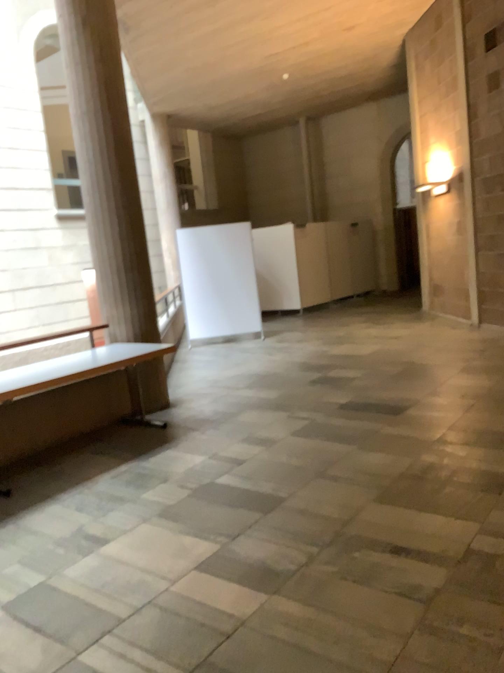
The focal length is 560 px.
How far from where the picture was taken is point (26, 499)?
3715mm

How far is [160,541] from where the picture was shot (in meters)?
2.95

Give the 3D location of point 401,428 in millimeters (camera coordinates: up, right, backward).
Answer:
(-714, 1130, -4293)

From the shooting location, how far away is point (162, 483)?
3.72 m

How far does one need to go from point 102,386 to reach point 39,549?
6.49ft

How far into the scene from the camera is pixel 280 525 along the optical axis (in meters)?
2.98

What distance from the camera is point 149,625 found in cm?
228

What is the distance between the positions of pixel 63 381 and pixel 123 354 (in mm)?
686

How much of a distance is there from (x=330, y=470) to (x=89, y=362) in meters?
2.10

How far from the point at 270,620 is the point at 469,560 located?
933mm

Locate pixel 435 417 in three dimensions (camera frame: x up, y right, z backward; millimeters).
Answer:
(-655, 1435, -4434)

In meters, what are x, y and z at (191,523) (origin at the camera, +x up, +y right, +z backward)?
(-1.04, -0.34, -3.12)

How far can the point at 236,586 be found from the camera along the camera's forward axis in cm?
249

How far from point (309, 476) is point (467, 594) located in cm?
143

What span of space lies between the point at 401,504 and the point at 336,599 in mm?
903

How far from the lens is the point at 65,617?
2391mm

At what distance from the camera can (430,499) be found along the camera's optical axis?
3104mm

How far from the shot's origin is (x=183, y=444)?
175 inches
